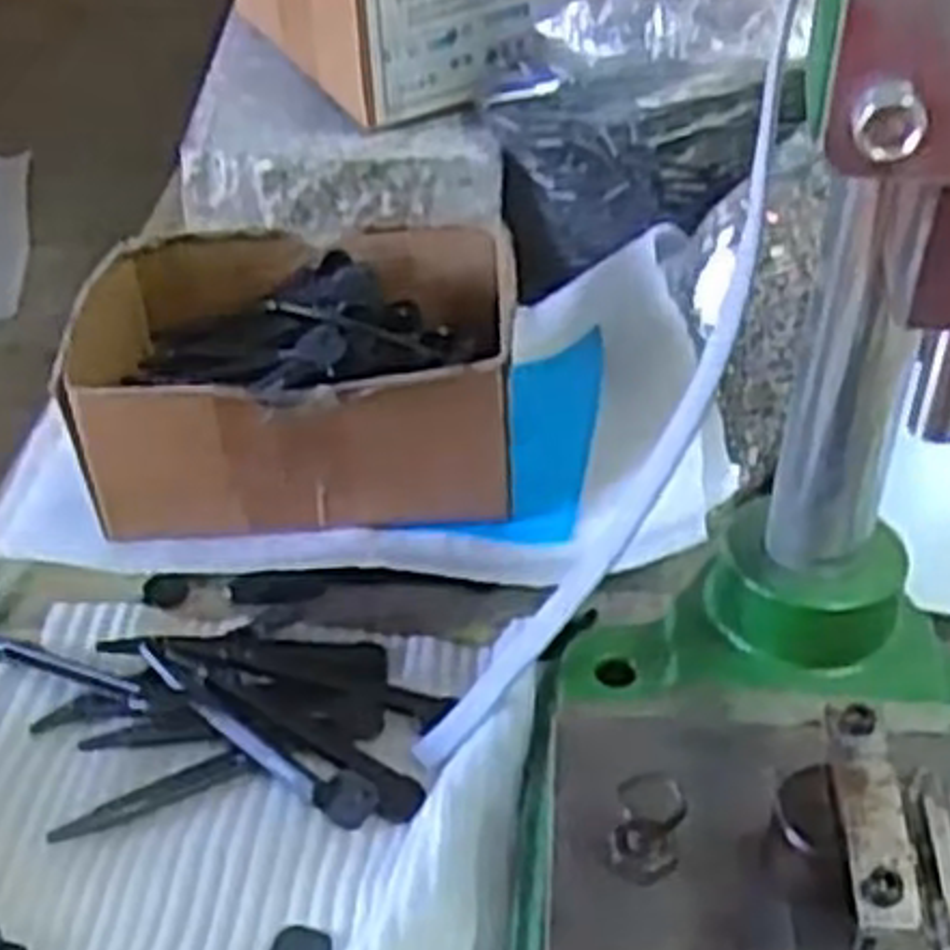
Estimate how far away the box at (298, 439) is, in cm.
55.9
